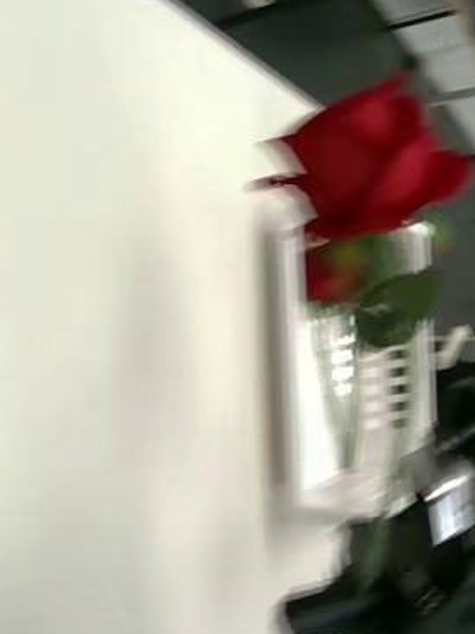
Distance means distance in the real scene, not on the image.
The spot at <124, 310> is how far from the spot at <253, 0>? Taking depth into account, the spot at <253, 0> and the spot at <124, 310> are 204.7 centimetres apart.
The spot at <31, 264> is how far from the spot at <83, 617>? Taking depth into account, the spot at <83, 617> and the spot at <31, 264> are 27.1 centimetres apart.
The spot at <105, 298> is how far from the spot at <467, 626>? Taking depth into account, the spot at <467, 626> and the spot at <105, 298> are 36.0 centimetres apart.
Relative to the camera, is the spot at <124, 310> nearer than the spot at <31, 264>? no
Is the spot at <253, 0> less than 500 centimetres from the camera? yes
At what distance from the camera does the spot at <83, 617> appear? The distance from the camera to the spot at <83, 617> is 52.2 centimetres.
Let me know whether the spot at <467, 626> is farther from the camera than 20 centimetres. yes
